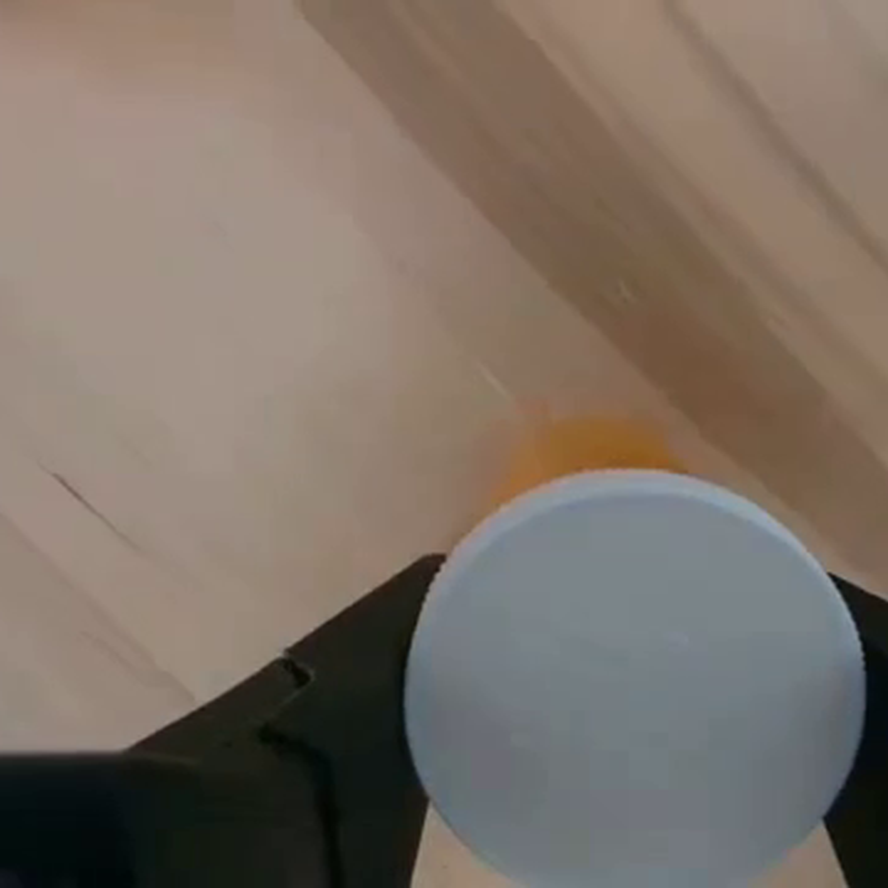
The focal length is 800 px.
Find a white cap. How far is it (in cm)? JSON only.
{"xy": [635, 662], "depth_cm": 7.4}
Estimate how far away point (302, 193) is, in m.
0.149
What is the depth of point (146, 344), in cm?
15.4
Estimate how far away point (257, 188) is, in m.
0.149
